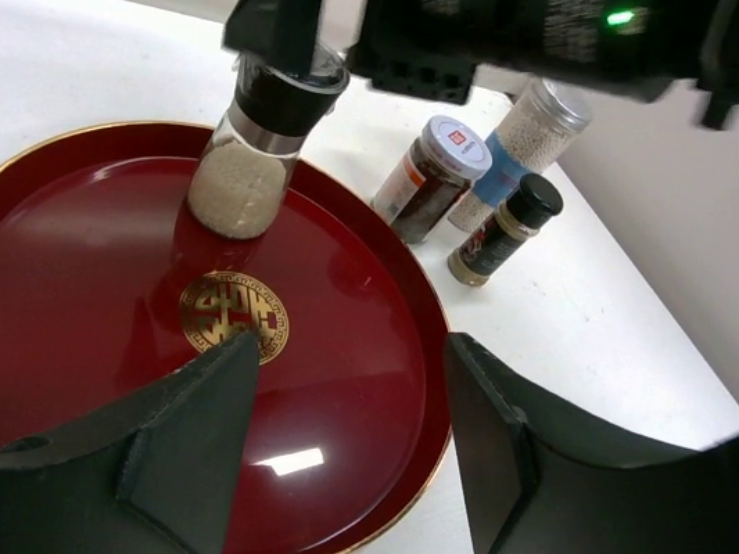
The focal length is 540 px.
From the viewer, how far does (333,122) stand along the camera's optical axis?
534 mm

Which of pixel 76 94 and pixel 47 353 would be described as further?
pixel 76 94

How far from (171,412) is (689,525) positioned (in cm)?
7.5

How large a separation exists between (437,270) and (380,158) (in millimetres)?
138

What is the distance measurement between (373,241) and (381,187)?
0.064 m

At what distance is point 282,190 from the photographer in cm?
36.0

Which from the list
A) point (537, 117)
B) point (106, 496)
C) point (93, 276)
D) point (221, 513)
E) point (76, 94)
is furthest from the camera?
point (537, 117)

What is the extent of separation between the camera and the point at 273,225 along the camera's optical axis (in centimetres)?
40.1

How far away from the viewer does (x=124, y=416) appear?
0.287 feet

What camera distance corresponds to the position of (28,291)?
28.1cm

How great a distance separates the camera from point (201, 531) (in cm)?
10.3

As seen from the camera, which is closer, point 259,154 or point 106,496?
point 106,496

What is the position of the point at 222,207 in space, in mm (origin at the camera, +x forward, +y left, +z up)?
(348, 95, 45)

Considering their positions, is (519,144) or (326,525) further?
(519,144)

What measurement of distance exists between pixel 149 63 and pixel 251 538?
380 millimetres

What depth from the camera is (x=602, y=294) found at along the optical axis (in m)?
0.598

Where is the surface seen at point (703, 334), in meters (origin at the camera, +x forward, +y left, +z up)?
(0.681, -0.423, -0.073)

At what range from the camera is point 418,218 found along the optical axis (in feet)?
1.469

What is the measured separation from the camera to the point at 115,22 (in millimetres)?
458

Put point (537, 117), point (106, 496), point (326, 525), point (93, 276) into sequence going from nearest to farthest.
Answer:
point (106, 496) → point (326, 525) → point (93, 276) → point (537, 117)

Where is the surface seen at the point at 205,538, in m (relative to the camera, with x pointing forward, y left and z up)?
(0.105, 0.032, -0.052)

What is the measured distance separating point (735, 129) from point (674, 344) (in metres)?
0.271
